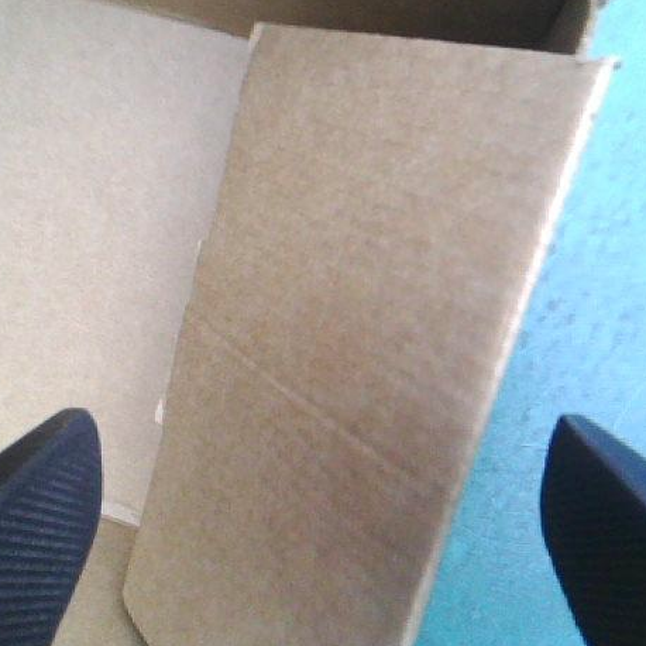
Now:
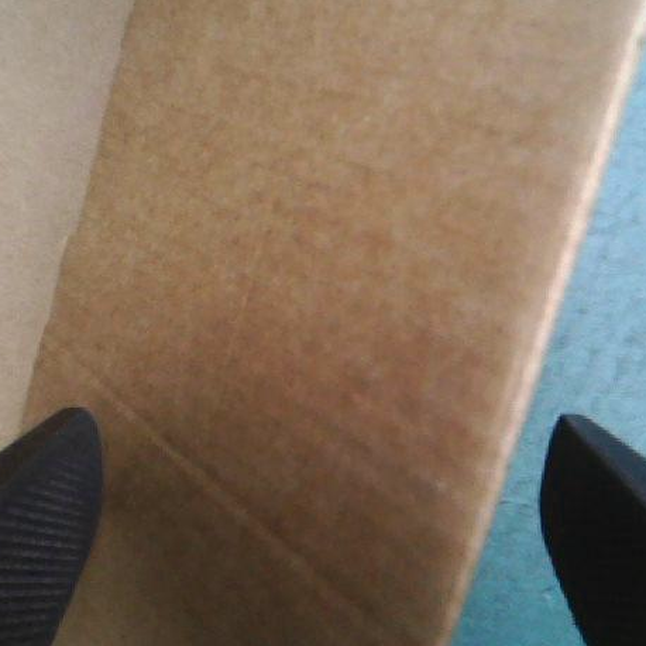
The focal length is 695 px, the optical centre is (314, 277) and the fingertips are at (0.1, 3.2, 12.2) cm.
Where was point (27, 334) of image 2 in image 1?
[149, 315]
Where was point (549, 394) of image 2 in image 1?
[560, 360]
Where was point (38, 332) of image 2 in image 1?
[170, 311]
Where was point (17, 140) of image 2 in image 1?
[138, 160]
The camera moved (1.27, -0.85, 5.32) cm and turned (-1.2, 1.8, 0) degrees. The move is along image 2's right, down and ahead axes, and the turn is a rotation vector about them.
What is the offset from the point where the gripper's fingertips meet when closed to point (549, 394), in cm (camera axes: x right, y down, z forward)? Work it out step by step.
Match in image 1: (560, 360)
Lens distortion: small
With the camera's turn undone = (560, 360) rotated by (1.2, -1.8, 0) degrees = (535, 344)
Parallax in y = 344 - 394 = -50 px
Pixels from centre = 344 - 277 = 67 px
Depth = (focal length * move down - pixels from centre * move ahead) / parallax = (695 * (-0.85) - 67 * 5.32) / (-50) = (-590.75 - 356.44) / (-50) = -947.19 / (-50) = 18.9 cm
Right of the camera = (x - centre x) * depth / focal length = (549 - 314) * 18.9 / 695 = 6.4 cm
Down from the camera = (y - centre y) * depth / focal length = (394 - 277) * 18.9 / 695 = 3.2 cm
Offset = (right, down, depth) - fingertips = (6.4, 3.2, 18.9) - (0.1, 3.2, 12.2) = (6.3, 0.0, 6.7) cm
Between the fingers? no
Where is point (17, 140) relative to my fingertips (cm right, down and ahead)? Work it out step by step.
Match in image 1: (138, 160)
Lens distortion: small
With the camera's turn undone = (138, 160) rotated by (1.2, -1.8, 0) degrees = (114, 144)
Parallax in x = 114 - 17 = 97 px
Pixels from centre = 114 - 314 = -200 px
Depth = (focal length * move right - pixels from centre * move ahead) / parallax = (695 * 1.27 - (-200) * 5.32) / 97 = (882.65 - (-1064)) / 97 = 1946.65 / 97 = 20.1 cm
Right of the camera ~ -8.4 cm
Down from the camera ~ -3.9 cm
Offset = (right, down, depth) - fingertips = (-8.4, -3.9, 20.1) - (0.1, 3.2, 12.2) = (-8.5, -7.1, 7.9) cm
Between the fingers? no
